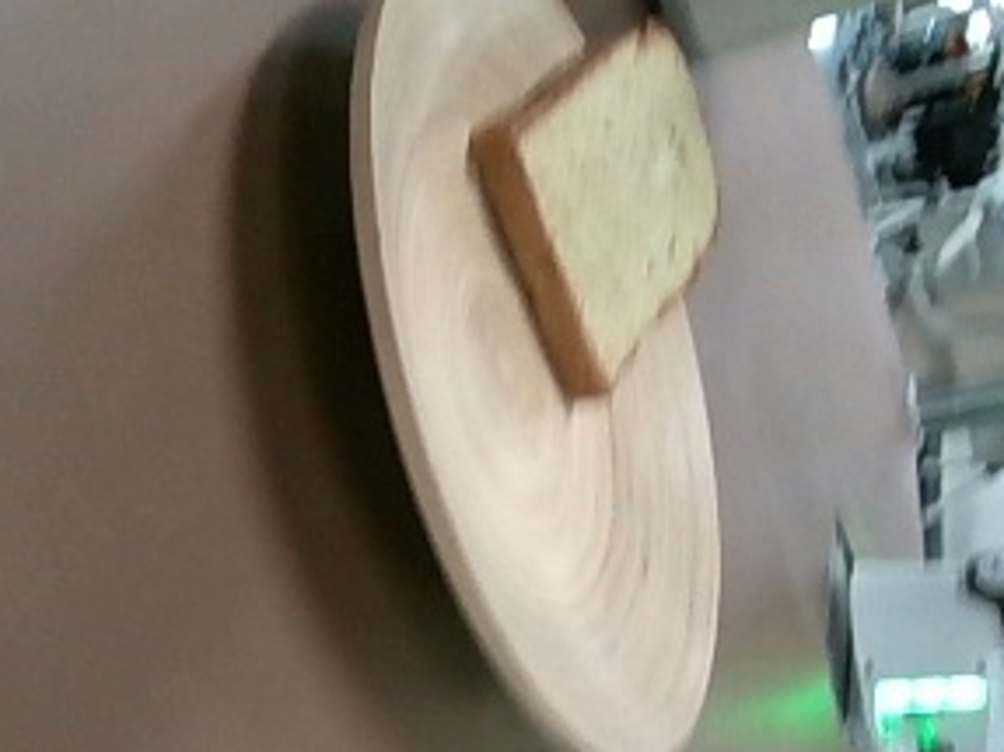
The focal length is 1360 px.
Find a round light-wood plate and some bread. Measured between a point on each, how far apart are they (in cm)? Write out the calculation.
Round light-wood plate: at (568, 508), depth: about 51.3 cm
Bread: at (599, 183), depth: about 51.4 cm
Gap across the image: about 12.4 cm
Depth gap = 51.4 - 51.3 = 0.1 cm
Straight-line distance = sqrt(gap across the image^2 + depth gap^2) = sqrt(12.4^2 + 0.1^2) = 12.4 cm
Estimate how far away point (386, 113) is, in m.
0.396
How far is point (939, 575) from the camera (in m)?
1.005
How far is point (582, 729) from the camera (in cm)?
42.3
